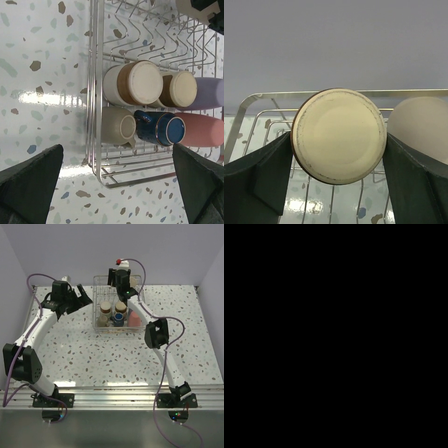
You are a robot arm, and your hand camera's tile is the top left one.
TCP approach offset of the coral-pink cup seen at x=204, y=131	0.130 meters
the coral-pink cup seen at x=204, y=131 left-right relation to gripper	Right
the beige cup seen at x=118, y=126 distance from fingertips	0.140 meters
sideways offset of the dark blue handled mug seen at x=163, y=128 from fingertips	Right 0.069 meters
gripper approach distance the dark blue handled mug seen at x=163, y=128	0.115 meters
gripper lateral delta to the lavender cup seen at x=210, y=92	Right 0.166 meters
